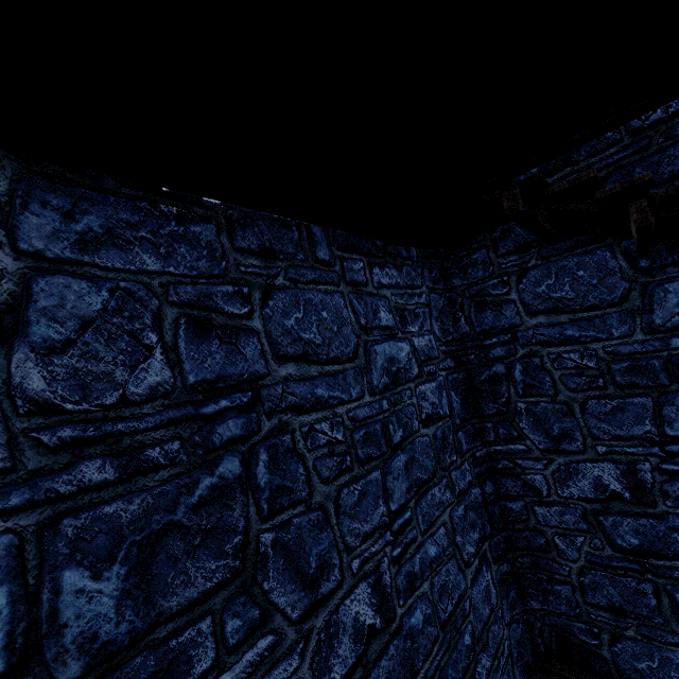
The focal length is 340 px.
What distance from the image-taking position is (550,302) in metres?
4.77

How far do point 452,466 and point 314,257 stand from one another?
342 cm

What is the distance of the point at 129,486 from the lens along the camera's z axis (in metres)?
1.97

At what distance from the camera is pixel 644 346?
4156 millimetres

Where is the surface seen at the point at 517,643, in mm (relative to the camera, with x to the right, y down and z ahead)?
(2636, 4508, 5035)

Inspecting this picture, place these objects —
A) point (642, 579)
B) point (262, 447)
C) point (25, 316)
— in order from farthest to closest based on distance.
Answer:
point (642, 579), point (262, 447), point (25, 316)

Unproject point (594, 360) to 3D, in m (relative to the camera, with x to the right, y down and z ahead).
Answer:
(3.38, 0.27, 4.49)

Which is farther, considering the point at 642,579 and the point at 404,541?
the point at 642,579

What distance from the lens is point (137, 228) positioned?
231cm

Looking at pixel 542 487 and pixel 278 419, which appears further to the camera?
pixel 542 487

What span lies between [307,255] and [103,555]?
2.78 m

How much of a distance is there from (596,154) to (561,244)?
113cm

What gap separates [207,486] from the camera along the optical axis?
229cm

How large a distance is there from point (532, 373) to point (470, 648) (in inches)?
141

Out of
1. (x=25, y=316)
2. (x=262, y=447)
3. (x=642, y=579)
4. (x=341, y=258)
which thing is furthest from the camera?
(x=642, y=579)

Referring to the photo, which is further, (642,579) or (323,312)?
(642,579)

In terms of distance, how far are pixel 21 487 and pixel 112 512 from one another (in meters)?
0.45

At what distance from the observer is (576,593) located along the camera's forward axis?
4.84 meters

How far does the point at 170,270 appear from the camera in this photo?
241 centimetres

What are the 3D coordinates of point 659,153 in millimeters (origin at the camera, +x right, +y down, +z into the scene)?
(3714, -2162, 3941)

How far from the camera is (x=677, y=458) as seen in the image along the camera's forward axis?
404cm

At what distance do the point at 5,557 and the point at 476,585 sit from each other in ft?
16.6

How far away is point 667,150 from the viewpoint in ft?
12.8
